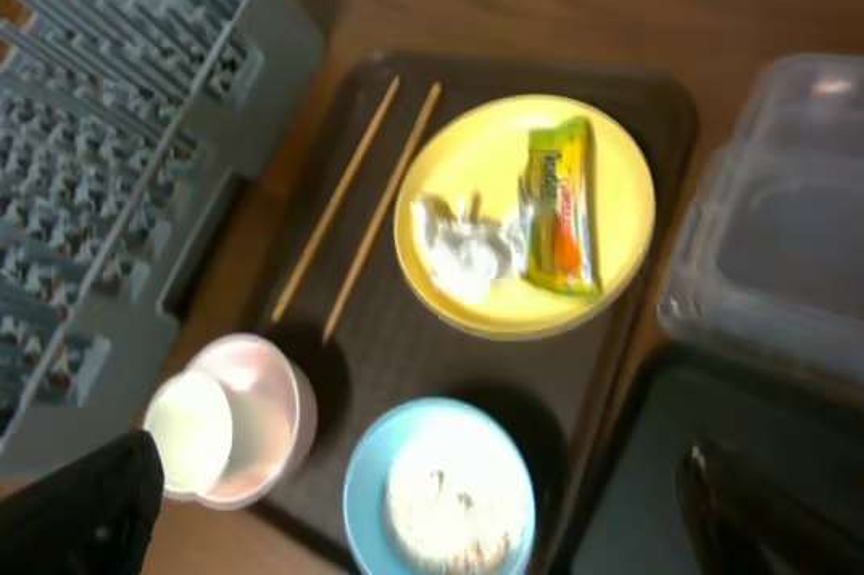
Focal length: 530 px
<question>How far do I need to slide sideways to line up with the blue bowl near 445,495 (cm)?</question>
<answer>Approximately 2.4 centimetres right.</answer>
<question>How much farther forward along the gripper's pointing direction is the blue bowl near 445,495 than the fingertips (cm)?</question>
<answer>Approximately 18.3 centimetres.</answer>
